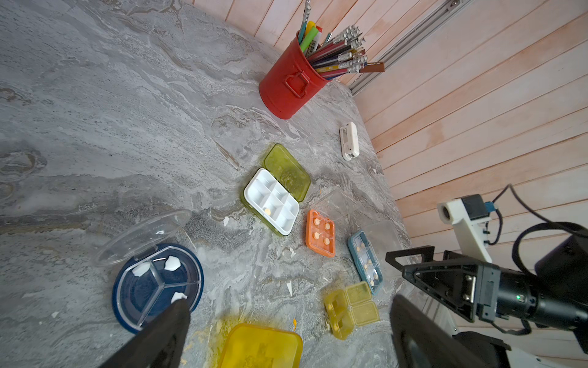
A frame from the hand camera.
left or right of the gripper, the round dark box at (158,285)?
left

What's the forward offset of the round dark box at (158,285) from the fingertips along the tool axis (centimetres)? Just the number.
7.0

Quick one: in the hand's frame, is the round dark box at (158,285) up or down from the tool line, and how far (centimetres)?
down 7.3

